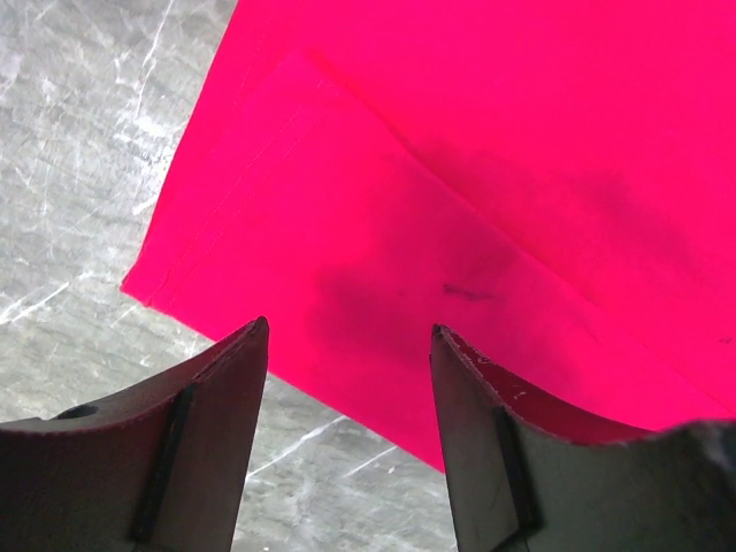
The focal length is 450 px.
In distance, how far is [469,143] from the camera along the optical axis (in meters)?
0.175

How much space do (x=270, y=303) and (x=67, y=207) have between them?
9.5 centimetres

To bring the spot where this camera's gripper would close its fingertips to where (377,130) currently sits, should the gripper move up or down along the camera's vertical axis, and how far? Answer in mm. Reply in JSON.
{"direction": "up", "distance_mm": 75}

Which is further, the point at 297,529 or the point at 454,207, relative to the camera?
the point at 297,529

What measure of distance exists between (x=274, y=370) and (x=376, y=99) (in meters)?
0.127

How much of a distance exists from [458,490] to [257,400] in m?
0.063

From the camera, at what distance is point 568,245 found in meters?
0.187

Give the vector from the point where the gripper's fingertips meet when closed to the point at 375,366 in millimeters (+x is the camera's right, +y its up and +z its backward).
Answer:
(10, -22, -58)

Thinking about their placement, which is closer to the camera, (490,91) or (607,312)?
(490,91)

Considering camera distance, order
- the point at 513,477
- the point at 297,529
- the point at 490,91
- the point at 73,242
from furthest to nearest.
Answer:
the point at 297,529, the point at 73,242, the point at 490,91, the point at 513,477

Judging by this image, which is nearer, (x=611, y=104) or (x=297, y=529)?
(x=611, y=104)

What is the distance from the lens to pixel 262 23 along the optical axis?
0.535 ft

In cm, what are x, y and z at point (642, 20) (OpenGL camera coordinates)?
(9.9, 9.3, -16.0)

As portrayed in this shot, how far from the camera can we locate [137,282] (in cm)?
19.8

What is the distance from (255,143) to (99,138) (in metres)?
0.064

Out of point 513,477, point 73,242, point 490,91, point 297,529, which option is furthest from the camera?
point 297,529

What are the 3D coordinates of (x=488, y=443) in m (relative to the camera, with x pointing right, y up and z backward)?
(0.022, -0.030, -0.081)

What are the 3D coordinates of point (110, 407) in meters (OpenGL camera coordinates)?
(-0.045, -0.023, -0.078)

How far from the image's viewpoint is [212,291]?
0.649 ft

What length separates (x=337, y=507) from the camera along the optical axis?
0.780 ft

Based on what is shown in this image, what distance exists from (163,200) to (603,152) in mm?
178

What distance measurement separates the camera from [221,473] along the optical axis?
10.4 cm

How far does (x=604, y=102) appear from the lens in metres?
0.169

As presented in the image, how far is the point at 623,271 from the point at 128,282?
0.215 m

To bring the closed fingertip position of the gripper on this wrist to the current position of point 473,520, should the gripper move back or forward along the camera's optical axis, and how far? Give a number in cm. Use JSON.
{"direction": "back", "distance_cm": 5.7}

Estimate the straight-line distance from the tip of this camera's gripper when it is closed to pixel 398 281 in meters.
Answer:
0.051

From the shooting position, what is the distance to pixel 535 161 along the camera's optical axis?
0.579 ft
